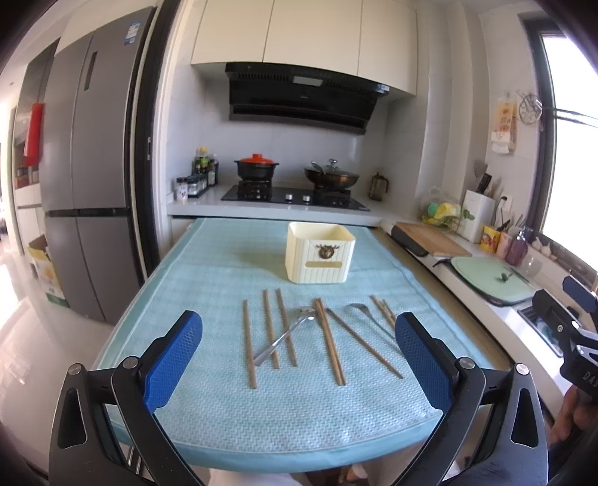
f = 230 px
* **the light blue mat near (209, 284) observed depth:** 21 inches
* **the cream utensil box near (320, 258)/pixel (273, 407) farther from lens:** The cream utensil box near (320, 258)
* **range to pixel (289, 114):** 49 inches
